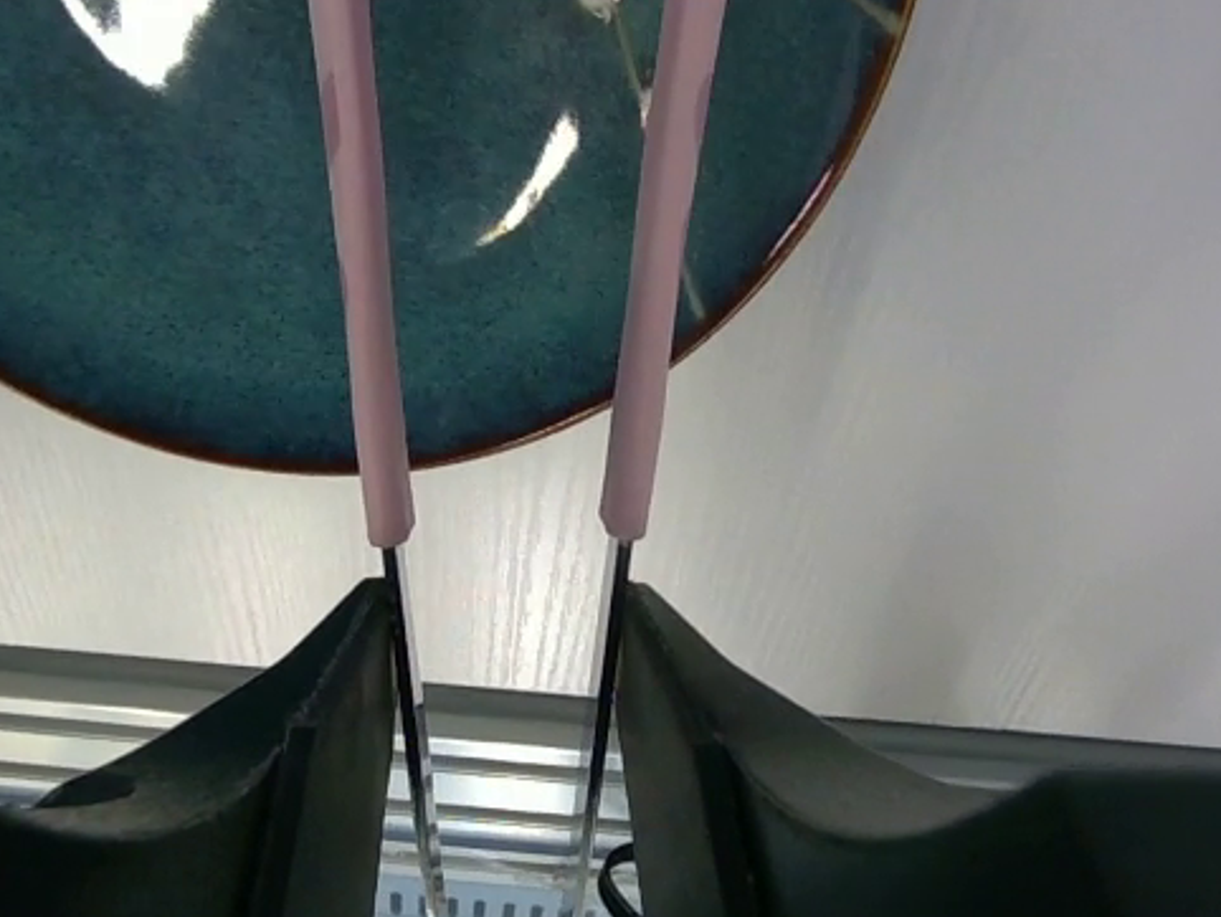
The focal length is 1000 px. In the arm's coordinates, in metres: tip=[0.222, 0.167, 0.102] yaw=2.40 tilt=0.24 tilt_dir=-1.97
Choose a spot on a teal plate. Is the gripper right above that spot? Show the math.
Teal plate: pixel (13, 77)
Spot straight below the gripper: (535, 362)
Error right in the picture ≈ -0.100 m
Error up in the picture ≈ 0.053 m
Picture right, in the arm's axes = (cos(yaw), sin(yaw)) = (cos(2.40), sin(2.40)) = (-0.737, 0.675)
Picture up, in the arm's axes = (-sin(yaw), cos(yaw)) = (-0.675, -0.737)
Move = error right · picture right + error up · picture up = -0.100 · (-0.737, 0.675) + 0.053 · (-0.675, -0.737) = (0.038, -0.107) m
Target = tip + move = (0.222, 0.167) + (0.038, -0.107) = (0.260, 0.060) m
Length of the move = √(0.038² + (-0.107)²) = 0.114 m
Lined up (within 0.02 m)? 0.114 ≥ 0.02, so no
